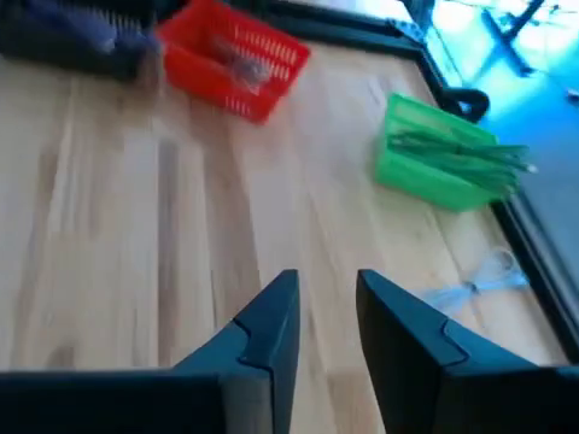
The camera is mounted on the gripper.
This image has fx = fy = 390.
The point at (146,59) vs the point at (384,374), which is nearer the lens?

The point at (384,374)

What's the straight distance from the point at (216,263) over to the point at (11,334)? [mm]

Around 159mm

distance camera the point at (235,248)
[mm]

Around 369mm

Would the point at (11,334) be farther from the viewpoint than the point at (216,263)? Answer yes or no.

No

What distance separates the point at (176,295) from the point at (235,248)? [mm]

Around 70mm

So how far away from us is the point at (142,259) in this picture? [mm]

Around 338mm

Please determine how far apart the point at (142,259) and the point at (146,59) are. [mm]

Around 264mm

